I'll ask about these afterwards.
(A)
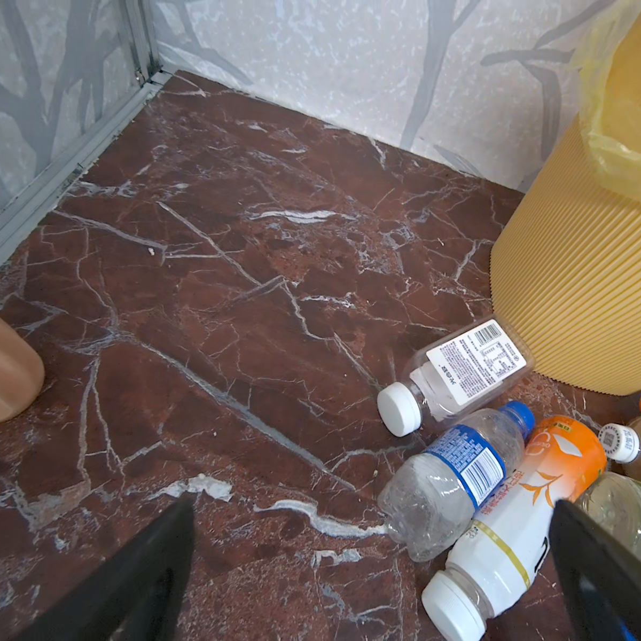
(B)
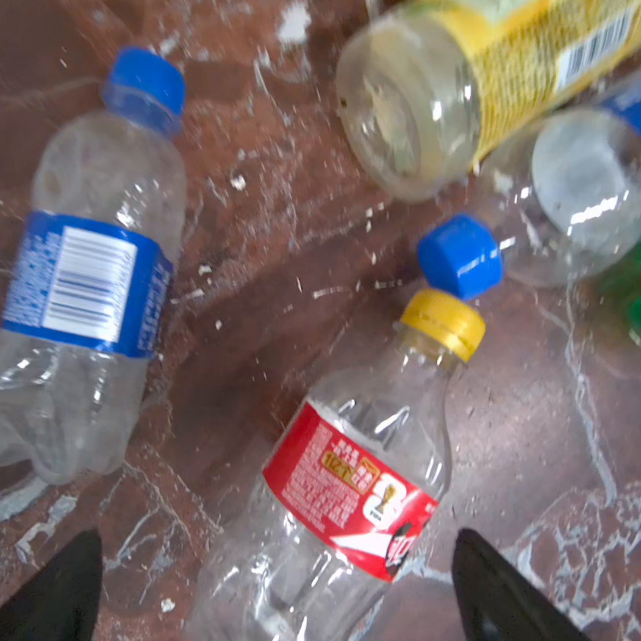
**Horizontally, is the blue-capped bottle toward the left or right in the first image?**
Right.

